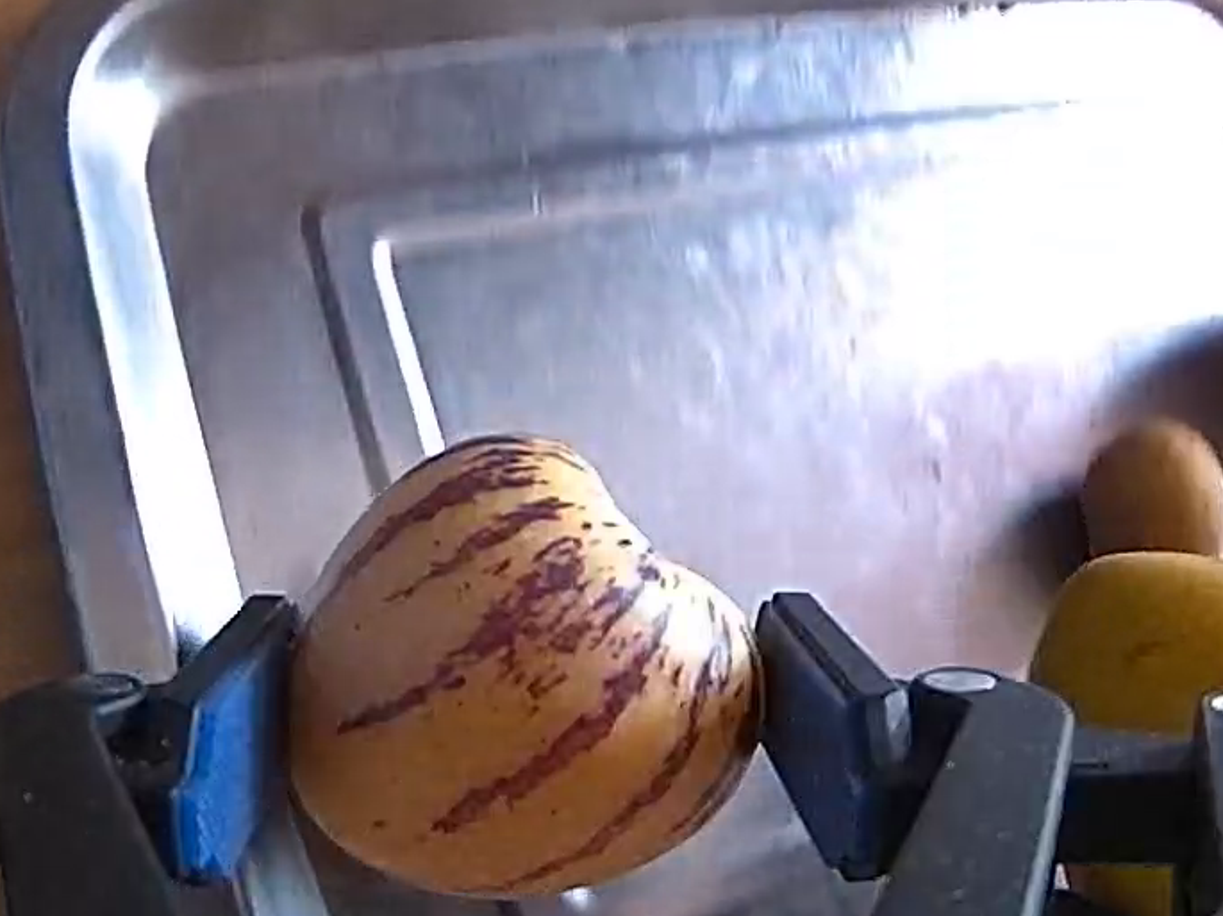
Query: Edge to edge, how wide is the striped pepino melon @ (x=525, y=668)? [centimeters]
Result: Around 4.7 cm.
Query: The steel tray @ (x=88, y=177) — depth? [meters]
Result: Around 0.178 m.
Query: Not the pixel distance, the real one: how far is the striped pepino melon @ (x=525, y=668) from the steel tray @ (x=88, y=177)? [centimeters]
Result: Around 9.8 cm.
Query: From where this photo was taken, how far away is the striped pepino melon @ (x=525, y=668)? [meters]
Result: Around 0.122 m.
